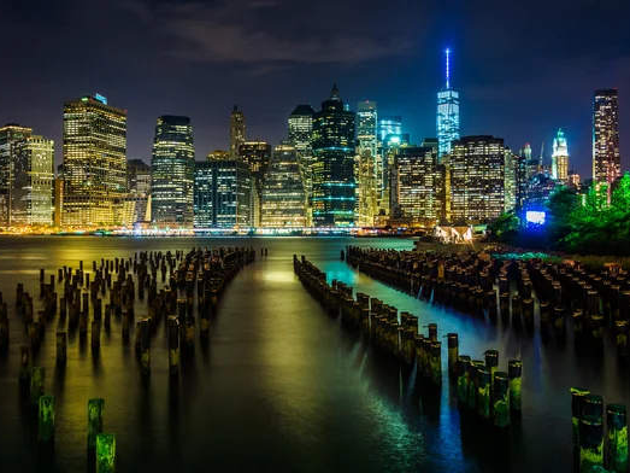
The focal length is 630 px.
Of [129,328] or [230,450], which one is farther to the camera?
[129,328]

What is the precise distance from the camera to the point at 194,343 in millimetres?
23483

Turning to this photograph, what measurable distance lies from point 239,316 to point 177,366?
39.2ft

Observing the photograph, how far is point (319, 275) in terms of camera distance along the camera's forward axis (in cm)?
4141

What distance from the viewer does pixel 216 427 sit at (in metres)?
14.8

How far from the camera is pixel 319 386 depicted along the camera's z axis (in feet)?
60.3

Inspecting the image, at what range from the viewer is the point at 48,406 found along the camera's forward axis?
13.1 metres

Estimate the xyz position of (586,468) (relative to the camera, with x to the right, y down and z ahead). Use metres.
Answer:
(4.80, 4.11, 11.16)

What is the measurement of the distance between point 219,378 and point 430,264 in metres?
29.4

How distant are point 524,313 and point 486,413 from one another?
48.5 feet

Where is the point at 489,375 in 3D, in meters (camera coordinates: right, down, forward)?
(3.90, 3.11, 14.03)

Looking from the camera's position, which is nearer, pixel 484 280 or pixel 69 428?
pixel 69 428

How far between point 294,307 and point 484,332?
12.2 m

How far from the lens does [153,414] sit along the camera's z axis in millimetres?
15638

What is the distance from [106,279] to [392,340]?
3077cm

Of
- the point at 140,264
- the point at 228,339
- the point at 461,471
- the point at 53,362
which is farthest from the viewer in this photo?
the point at 140,264

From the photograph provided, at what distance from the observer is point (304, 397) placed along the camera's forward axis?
17.3m

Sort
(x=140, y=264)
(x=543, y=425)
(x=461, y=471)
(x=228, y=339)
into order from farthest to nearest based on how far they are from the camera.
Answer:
(x=140, y=264)
(x=228, y=339)
(x=543, y=425)
(x=461, y=471)

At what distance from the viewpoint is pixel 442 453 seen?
13102 mm

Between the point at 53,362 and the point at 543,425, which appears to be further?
the point at 53,362

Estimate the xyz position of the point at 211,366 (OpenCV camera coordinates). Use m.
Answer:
(-3.38, 4.23, 20.37)

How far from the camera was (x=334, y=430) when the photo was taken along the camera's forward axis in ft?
48.0

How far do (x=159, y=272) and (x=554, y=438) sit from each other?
50905 millimetres
